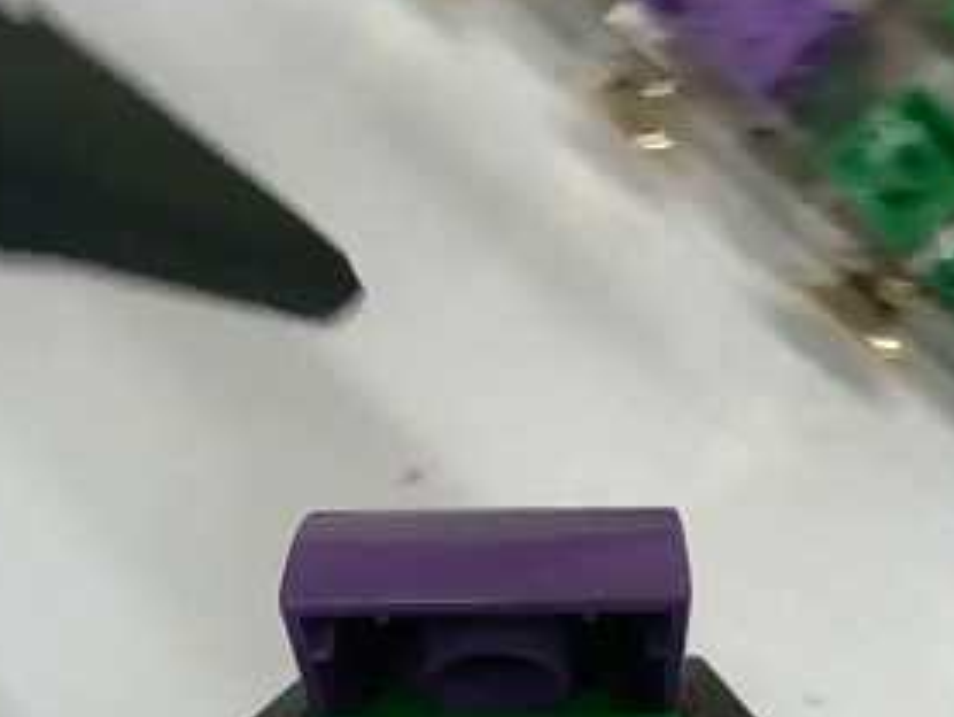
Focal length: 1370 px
To place the purple brick near <749, 15> at the purple lego near <459, 611>, the robot would have to move it horizontally to the left in the image.
toward the purple lego near <459, 611>, the camera-relative depth direction for the purple brick near <749, 15>: closer
the on-screen vertical direction for getting the purple brick near <749, 15> to the purple lego near <459, 611> is down
